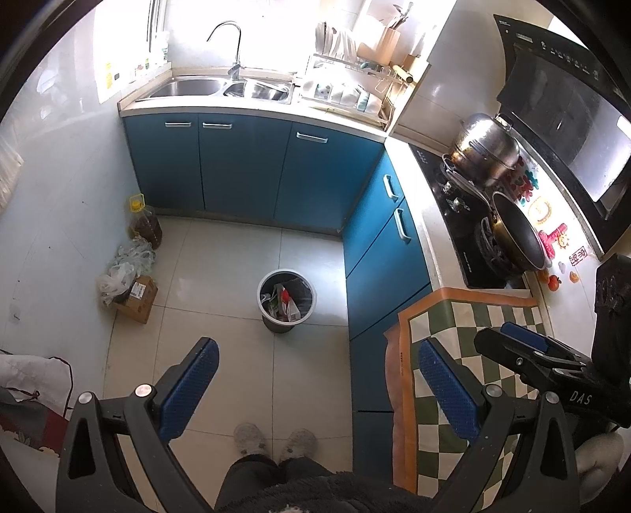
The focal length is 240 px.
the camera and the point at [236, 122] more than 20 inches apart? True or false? True.
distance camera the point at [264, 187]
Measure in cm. 115.8 centimeters.
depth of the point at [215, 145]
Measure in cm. 91.4 centimeters.
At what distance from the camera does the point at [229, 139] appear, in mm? 898 millimeters.
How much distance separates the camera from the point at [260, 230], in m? 1.419 meters.
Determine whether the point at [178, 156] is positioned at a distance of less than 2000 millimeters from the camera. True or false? True.
